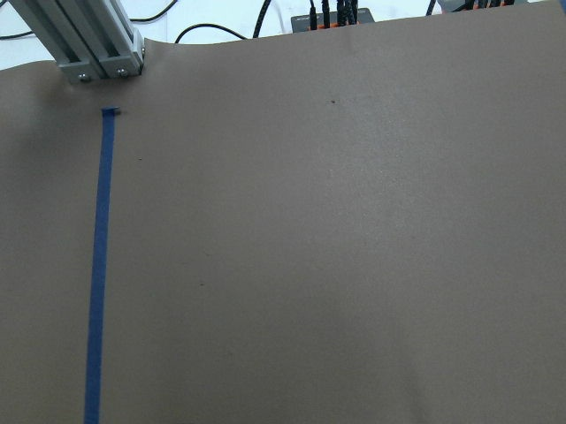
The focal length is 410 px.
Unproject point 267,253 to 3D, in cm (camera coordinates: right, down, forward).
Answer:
(-1.2, 3.0, 29.1)

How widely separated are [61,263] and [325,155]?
0.212m

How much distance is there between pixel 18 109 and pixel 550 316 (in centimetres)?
44.1

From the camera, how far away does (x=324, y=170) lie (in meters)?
0.313

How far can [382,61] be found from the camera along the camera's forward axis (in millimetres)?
348

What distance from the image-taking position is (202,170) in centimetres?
31.9

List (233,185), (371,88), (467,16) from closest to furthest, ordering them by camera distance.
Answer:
(233,185) → (371,88) → (467,16)

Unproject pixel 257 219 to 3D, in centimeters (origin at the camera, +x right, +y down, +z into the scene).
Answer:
(-1.9, 0.7, 30.1)

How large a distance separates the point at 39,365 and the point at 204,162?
0.591ft

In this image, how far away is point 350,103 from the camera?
0.334 meters

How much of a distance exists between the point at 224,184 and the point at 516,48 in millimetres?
272

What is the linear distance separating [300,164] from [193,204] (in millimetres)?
87

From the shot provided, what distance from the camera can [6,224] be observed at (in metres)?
0.311

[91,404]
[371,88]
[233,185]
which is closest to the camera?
[91,404]

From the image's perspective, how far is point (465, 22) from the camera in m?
0.358

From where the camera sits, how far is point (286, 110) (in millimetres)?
336

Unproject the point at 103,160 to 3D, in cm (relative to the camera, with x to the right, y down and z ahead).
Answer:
(-14.5, -4.0, 32.8)

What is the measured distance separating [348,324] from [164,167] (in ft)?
0.601

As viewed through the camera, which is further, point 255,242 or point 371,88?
point 371,88

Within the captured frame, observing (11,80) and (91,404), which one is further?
(11,80)

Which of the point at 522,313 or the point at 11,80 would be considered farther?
the point at 11,80

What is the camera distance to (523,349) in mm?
258

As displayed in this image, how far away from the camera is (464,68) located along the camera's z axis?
0.341m
